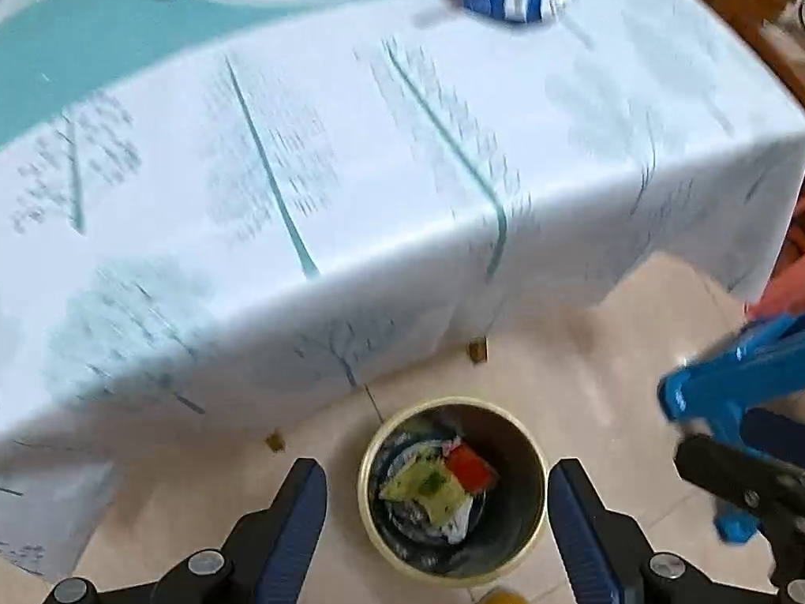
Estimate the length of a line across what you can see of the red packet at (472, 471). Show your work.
Actual size ≈ 8.7 cm
Edges: (453, 446), (486, 489)
Size in the image = √((486 − 453)² + (489 − 446)²) = 54 px
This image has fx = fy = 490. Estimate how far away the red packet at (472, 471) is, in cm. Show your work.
Distance = focal length × actual size / size in the image = 490 × 8.7 / 54 = 78.9 cm
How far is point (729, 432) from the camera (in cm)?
73.7
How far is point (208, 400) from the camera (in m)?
0.227
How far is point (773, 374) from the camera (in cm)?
64.5
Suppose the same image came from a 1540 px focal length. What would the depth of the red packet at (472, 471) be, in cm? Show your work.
Distance = focal length × actual size / size in the image = 1540 × 8.7 / 54 = 248.1 cm
